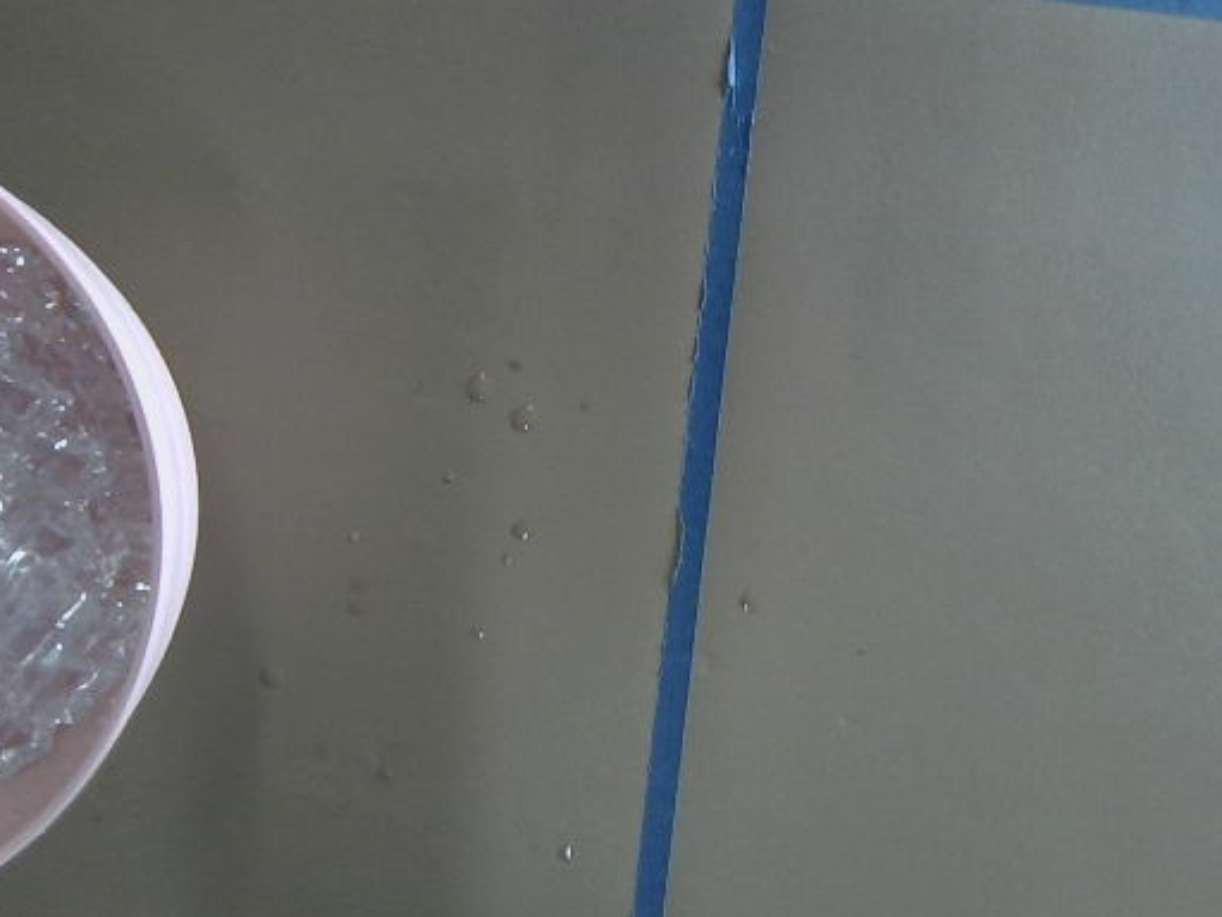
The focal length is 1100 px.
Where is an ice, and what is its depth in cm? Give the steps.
Position in the image: (22, 502)
Edges: (22, 247), (22, 767)
Apparent span = 767 - 247 = 520 px
Physical span ≈ 14.3 cm
Distance = focal length · physical span / apparent span = 1100 · 14.3 / 520 = 30.2 cm
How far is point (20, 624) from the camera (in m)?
0.30
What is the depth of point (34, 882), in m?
0.36
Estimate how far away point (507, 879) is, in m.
0.36
